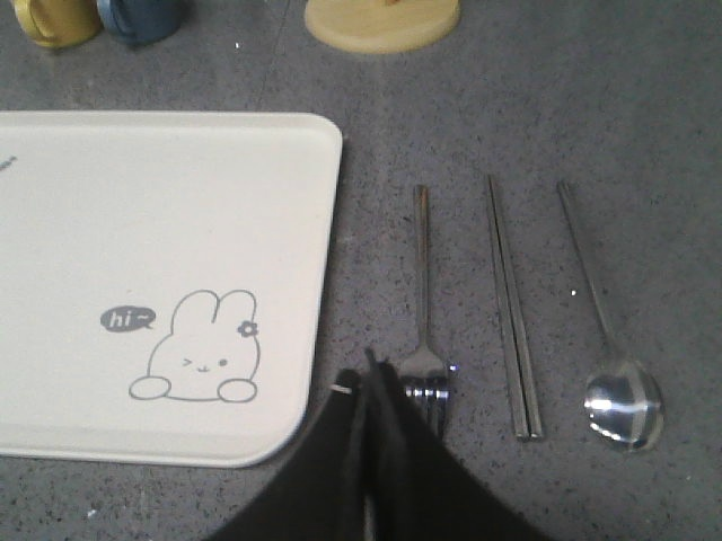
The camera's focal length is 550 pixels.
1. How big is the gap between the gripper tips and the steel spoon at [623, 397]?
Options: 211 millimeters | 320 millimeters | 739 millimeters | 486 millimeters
211 millimeters
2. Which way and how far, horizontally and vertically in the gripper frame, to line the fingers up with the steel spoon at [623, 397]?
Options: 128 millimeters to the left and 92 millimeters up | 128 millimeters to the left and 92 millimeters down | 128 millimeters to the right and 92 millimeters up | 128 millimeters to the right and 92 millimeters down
128 millimeters to the right and 92 millimeters down
